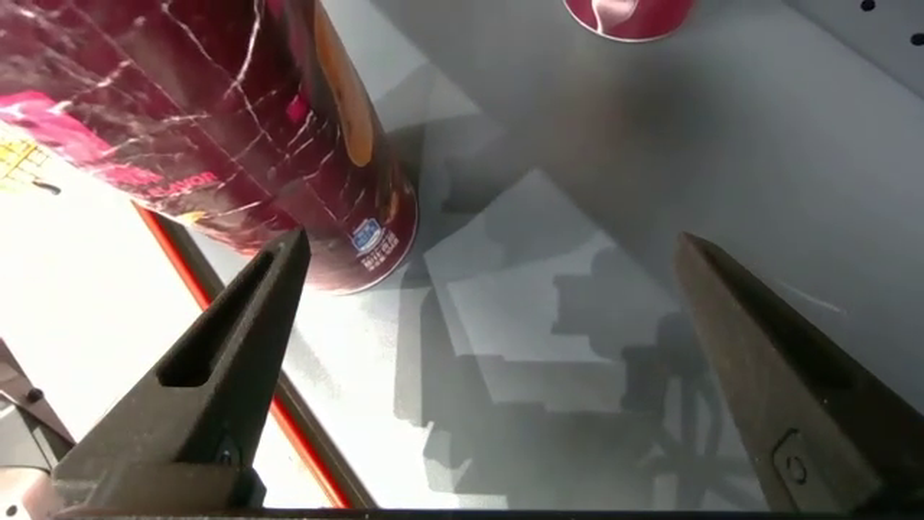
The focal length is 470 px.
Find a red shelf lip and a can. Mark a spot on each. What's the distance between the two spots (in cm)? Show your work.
Red shelf lip: at (296, 438), depth ≈ 18.7 cm
Can: at (624, 26), depth ≈ 22.6 cm
Gap in the image plane ≈ 23.4 cm
Depth gap = 22.6 - 18.7 = 3.9 cm
Total distance = √(gap in the image plane² + depth gap²) = √(23.4² + 3.9²) = 23.7 cm
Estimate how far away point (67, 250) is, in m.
0.22
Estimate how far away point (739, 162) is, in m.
0.21
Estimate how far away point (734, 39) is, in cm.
23.1
